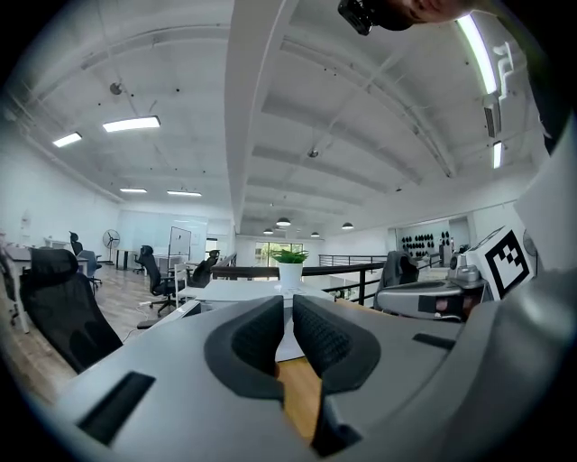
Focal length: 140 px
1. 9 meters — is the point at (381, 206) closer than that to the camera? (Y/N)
Y
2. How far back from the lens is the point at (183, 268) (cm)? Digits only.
217.5
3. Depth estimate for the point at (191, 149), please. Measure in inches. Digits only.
125.4
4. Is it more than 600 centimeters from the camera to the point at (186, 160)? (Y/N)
N
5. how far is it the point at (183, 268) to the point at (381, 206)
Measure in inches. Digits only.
320.0
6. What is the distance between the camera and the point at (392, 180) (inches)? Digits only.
187.5
